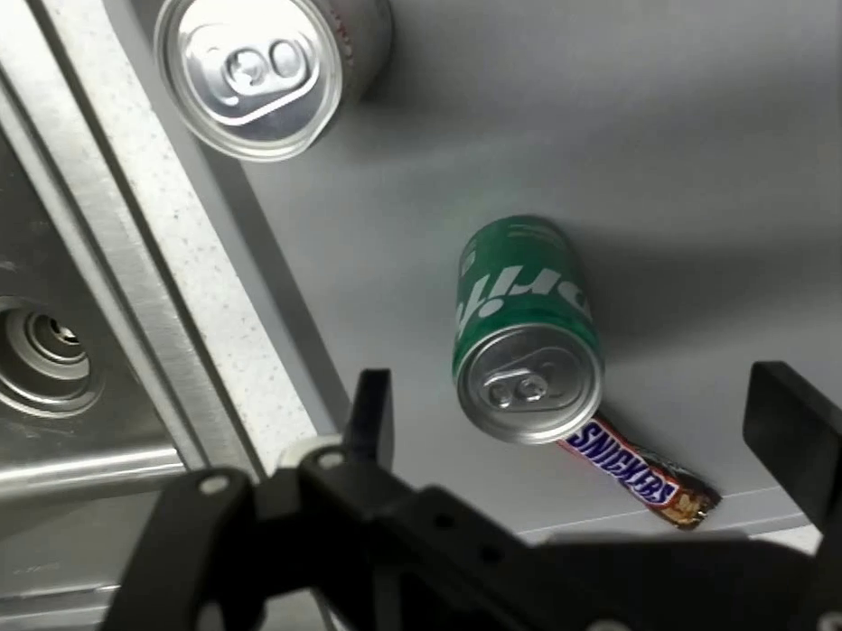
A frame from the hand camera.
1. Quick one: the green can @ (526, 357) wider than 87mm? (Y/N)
N.
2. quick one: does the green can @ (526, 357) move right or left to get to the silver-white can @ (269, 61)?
Left.
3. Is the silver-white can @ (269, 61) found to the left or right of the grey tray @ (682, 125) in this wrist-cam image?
Left.
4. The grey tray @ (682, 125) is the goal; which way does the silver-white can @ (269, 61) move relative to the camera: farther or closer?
Farther.
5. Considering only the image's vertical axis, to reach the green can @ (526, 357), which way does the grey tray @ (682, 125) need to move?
Down.
